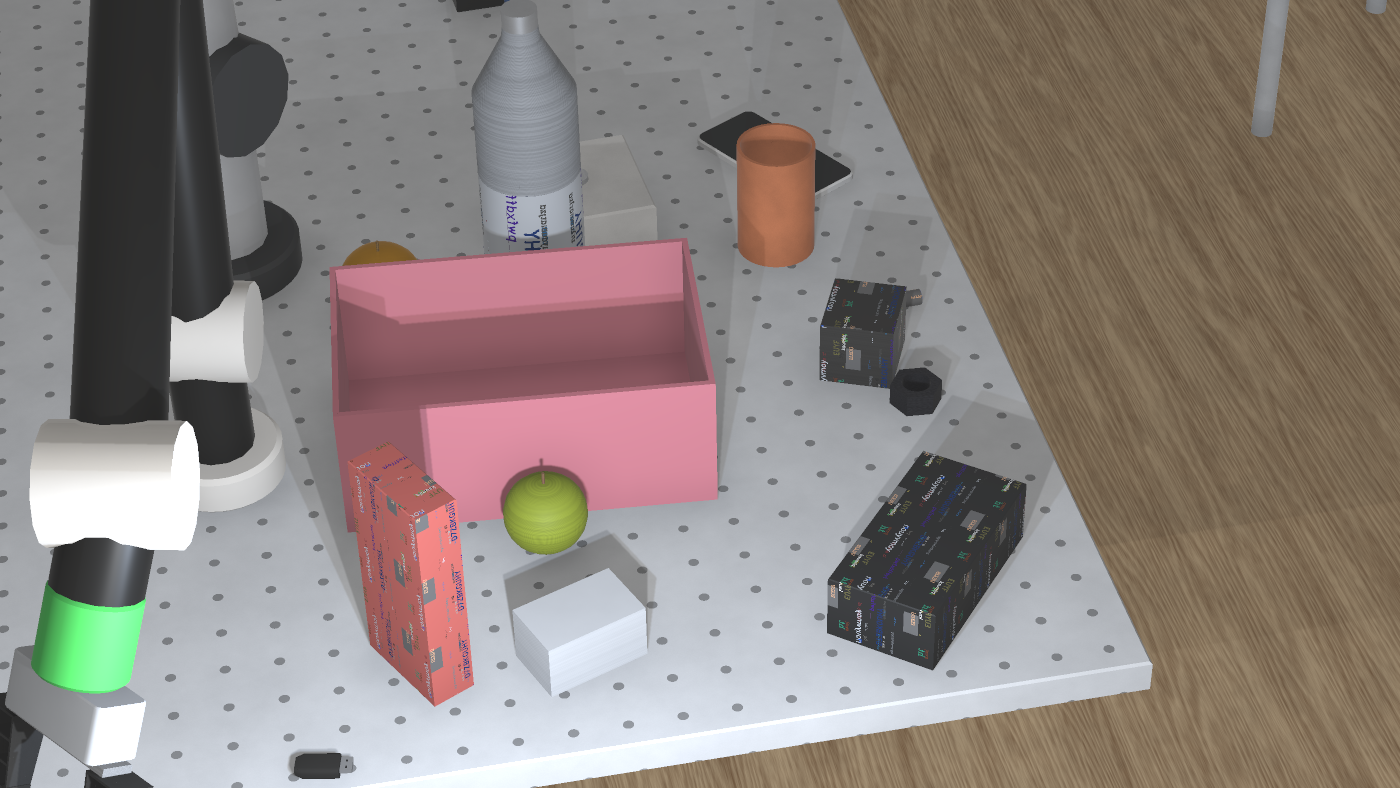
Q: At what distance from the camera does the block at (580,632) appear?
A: From the lens, the block at (580,632) is about 2.08 m away.
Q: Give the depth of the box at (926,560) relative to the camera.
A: The box at (926,560) appears at a camera distance of 2.13 m.
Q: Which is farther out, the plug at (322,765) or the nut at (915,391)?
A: Comparing how far the plug at (322,765) and the nut at (915,391) are from the camera, the farther is the nut.
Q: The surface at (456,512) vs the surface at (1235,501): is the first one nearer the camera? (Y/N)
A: Y
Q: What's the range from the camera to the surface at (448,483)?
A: From where the picture was taken, the surface at (448,483) is about 2.23 m away.
